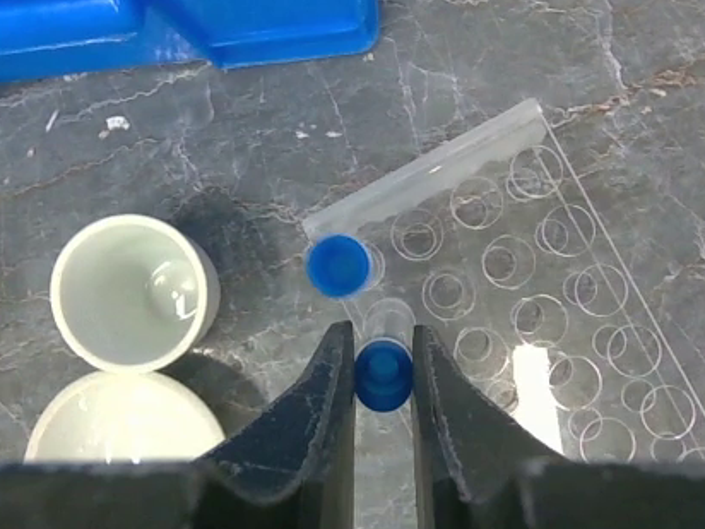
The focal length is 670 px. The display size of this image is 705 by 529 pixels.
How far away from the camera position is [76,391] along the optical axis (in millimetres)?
206

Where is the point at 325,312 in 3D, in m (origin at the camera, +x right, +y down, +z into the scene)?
(-0.008, 0.016, 0.222)

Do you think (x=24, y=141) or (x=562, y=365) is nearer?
(x=562, y=365)

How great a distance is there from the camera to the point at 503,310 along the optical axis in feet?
0.71

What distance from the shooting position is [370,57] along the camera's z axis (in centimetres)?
22.4

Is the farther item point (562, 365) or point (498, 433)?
point (562, 365)

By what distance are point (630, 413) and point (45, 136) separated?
0.22 metres

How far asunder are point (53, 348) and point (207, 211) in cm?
7.0

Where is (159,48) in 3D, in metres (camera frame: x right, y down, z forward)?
(-0.060, -0.068, 0.212)

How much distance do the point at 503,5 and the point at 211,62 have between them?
10.0 cm

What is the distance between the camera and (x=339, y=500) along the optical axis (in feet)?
0.28

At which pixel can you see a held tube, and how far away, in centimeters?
(384, 375), 13.0 centimeters

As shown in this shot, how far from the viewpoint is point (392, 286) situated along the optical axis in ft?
0.72

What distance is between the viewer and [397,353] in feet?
0.43

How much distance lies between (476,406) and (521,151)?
5.43 inches

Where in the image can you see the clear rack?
(570, 300)

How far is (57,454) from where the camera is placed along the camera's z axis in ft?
0.69

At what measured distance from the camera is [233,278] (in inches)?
8.91

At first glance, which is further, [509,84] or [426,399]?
[509,84]
